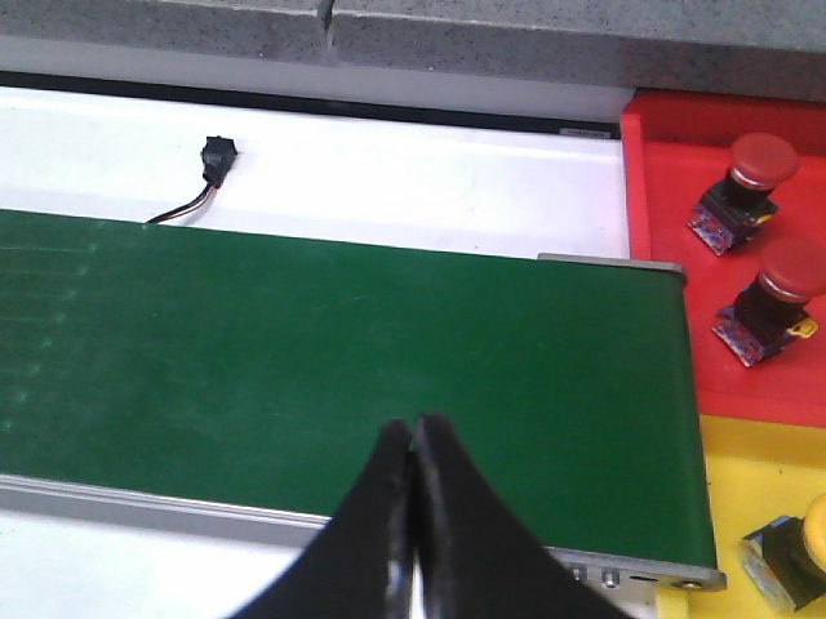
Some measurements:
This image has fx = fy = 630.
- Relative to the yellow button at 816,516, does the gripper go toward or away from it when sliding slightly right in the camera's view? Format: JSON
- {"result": "toward"}
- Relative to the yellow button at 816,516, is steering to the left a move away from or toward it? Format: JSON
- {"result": "away from"}
